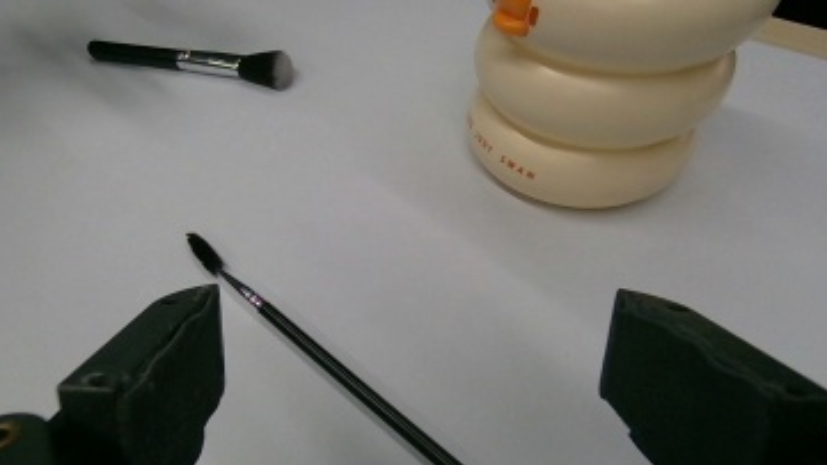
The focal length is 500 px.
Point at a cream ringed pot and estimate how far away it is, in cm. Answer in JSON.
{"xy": [585, 108], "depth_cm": 18.2}
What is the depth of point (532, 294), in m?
0.196
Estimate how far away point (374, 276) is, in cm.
20.8
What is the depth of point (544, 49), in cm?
17.6
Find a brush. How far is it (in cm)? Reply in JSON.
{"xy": [422, 443], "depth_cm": 16.0}
